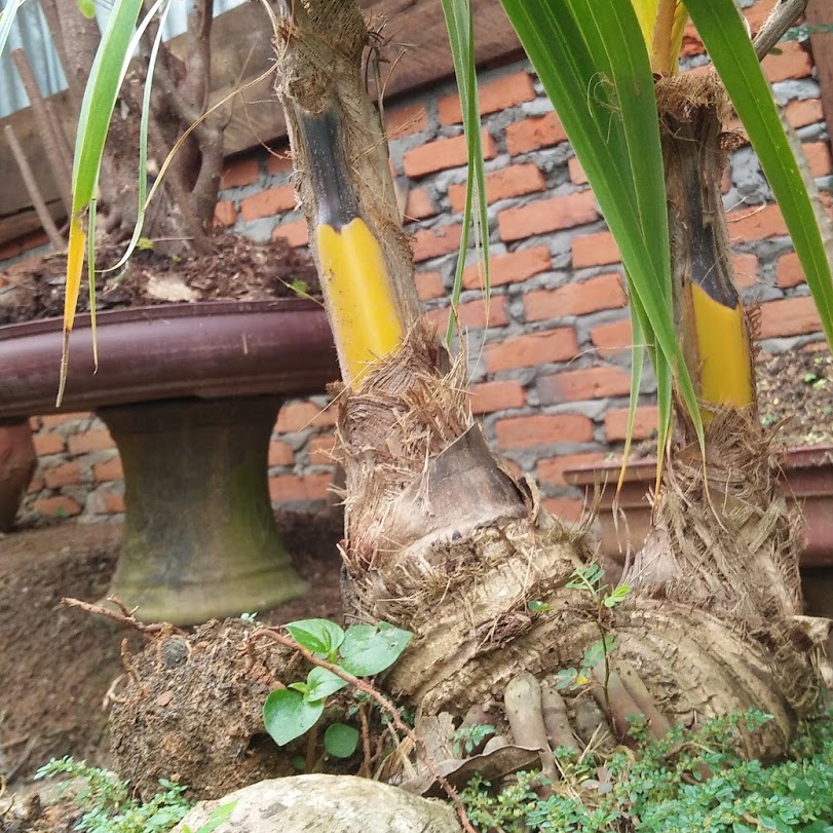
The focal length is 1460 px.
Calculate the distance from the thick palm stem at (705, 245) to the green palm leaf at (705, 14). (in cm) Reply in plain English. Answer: I get 17.7 cm.
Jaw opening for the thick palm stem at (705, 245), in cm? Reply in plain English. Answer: Approximately 3.2 cm.
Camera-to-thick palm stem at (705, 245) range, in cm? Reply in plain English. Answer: About 84.2 cm from the camera.
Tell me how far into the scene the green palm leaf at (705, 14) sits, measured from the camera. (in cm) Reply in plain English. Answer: Close to 69.7 cm.
